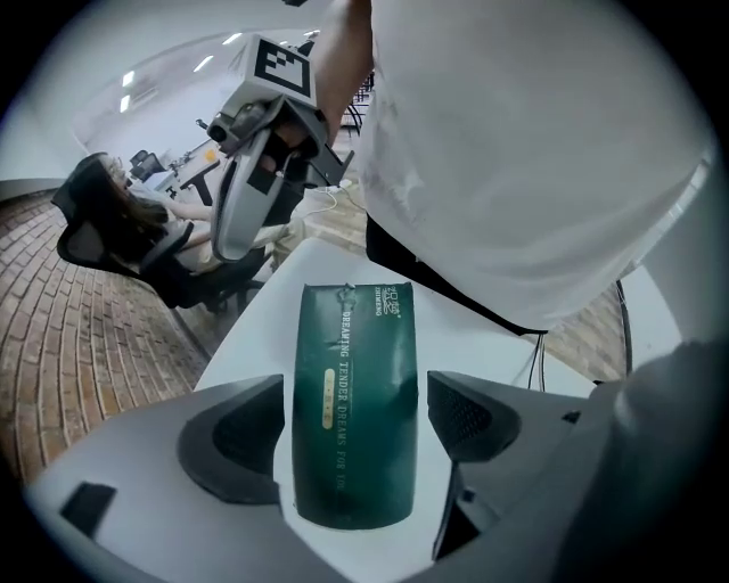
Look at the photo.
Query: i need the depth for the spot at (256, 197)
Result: 10.7 cm
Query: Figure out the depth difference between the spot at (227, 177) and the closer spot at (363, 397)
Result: 3.3 cm
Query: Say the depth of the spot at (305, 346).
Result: 9.0 cm
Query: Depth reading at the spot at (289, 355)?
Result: 17.8 cm
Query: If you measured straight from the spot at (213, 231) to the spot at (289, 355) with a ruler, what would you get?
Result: 14.4 cm
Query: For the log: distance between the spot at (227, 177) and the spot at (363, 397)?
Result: 19.9 cm
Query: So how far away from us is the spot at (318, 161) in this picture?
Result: 14.1 cm
